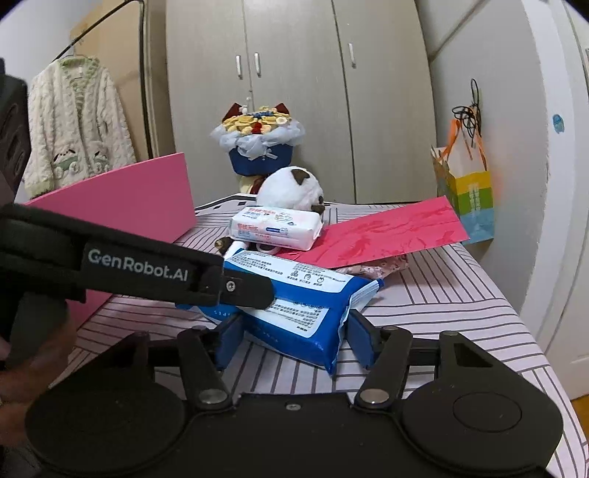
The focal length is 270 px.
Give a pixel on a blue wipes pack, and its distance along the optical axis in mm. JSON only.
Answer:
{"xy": [295, 297], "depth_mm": 157}

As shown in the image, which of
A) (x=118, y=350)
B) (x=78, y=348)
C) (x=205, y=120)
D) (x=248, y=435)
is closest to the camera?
(x=248, y=435)

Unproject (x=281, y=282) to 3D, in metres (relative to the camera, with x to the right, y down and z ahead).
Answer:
(-0.007, 0.017, 0.171)

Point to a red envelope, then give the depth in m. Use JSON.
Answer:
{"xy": [387, 232], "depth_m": 0.211}

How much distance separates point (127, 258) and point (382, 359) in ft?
0.266

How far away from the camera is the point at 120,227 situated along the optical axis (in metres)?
0.234

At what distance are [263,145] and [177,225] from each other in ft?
1.553

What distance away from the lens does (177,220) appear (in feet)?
1.130

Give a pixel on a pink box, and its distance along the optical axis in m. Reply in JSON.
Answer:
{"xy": [121, 198], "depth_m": 0.233}

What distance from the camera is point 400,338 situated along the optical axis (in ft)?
0.288

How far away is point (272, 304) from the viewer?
153mm

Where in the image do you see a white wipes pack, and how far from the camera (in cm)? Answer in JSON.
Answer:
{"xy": [275, 228], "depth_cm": 23.9}

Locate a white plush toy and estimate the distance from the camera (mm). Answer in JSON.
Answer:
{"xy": [291, 190], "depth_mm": 279}

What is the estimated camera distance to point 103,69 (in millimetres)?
823

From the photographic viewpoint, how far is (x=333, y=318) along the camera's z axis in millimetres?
142

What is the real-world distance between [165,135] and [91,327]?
1263mm

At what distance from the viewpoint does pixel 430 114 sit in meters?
0.870

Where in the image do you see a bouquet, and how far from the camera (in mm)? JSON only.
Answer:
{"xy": [257, 142], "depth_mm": 717}

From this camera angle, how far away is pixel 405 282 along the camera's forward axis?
210mm

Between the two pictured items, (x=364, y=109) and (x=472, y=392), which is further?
(x=364, y=109)

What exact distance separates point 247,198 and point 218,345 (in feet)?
1.585

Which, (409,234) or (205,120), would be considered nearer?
(409,234)

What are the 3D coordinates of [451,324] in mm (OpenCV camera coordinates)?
(104, 45, 155)
